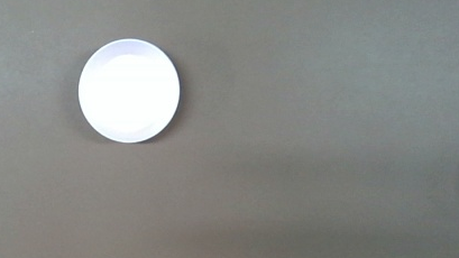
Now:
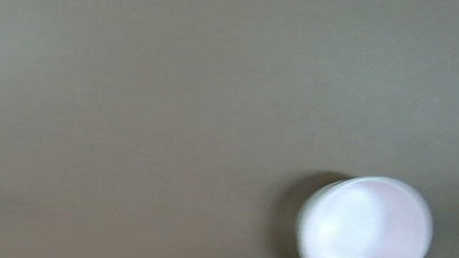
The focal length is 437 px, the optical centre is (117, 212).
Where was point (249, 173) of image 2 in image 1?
[443, 153]
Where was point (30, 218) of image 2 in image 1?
[257, 224]
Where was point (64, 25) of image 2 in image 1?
[273, 60]
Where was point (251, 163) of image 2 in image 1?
[444, 144]
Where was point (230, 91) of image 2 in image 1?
[420, 89]
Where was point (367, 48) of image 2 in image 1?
out of view
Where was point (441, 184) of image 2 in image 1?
out of view
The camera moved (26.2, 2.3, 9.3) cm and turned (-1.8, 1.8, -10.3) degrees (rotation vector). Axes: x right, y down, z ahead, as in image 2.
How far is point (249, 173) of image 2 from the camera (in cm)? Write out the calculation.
Match in image 1: (443, 153)
Lens distortion: small
Corrected for the turn = (443, 153) rotated by (1.8, -1.8, 10.3) degrees = (429, 198)
Shift in x = 429 - 249 = 180 px
Pixels from centre = 429 - 117 = 312 px
Depth = (focal length * move right - pixels from centre * move ahead) / shift = (437 * 26.2 - 312 * 9.3) / 180 = (11449.4 - 2901.6) / 180 = 8547.8 / 180 = 47.5 cm
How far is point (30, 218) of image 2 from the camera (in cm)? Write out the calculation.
Match in image 1: (257, 224)
Lens distortion: small
Corrected for the turn = (257, 224) rotated by (1.8, -1.8, 10.3) degrees = (239, 234)
Shift in x = 239 - 30 = 209 px
Pixels from centre = 239 - 117 = 122 px
Depth = (focal length * move right - pixels from centre * move ahead) / shift = (437 * 26.2 - 122 * 9.3) / 209 = (11449.4 - 1134.6) / 209 = 10314.8 / 209 = 49.4 cm
